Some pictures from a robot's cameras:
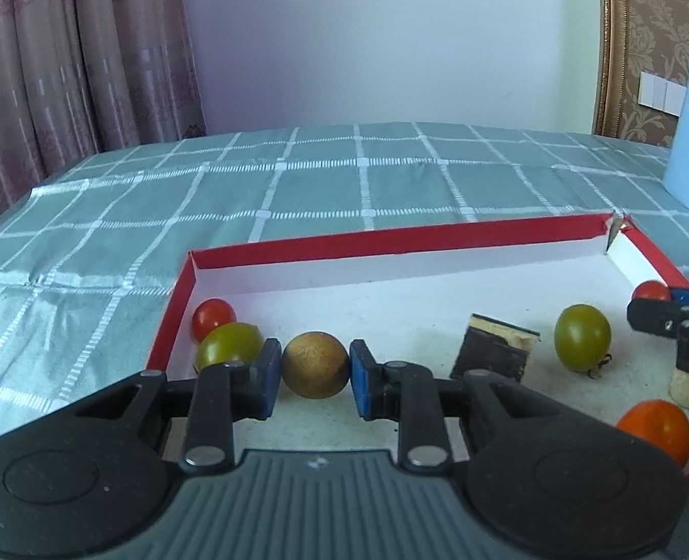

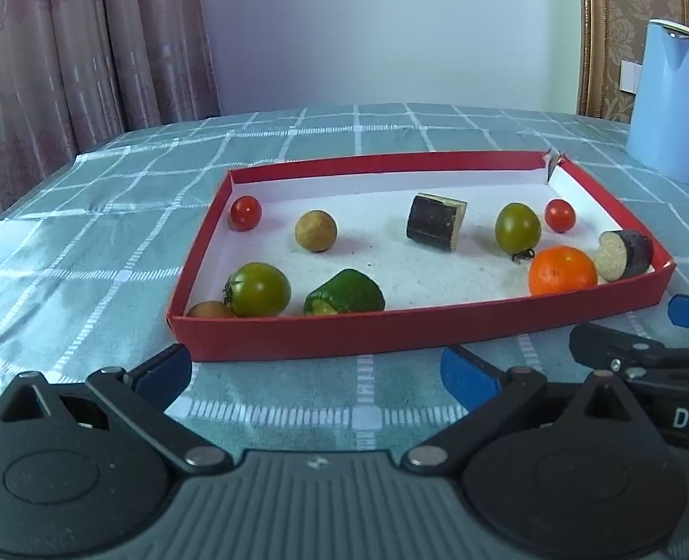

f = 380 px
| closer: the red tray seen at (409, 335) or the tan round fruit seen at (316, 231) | the red tray |
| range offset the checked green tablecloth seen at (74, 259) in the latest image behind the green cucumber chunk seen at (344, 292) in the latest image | 9 cm |
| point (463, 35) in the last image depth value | 94 cm |
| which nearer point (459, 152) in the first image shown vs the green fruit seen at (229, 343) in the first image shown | the green fruit seen at (229, 343) in the first image shown |
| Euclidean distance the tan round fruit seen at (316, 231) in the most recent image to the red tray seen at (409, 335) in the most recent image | 11 cm |
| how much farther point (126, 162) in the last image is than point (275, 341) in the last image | 30 cm |
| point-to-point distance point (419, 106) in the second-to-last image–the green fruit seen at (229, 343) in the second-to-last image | 104 cm |
